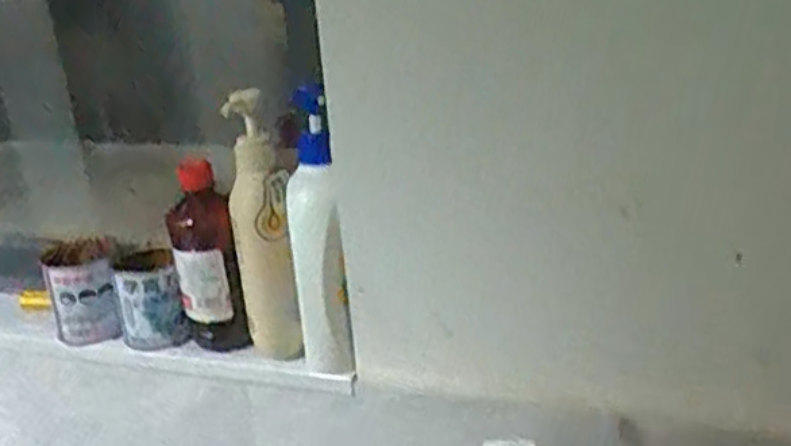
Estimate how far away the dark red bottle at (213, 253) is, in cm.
77.7
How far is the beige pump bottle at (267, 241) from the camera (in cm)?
73.6
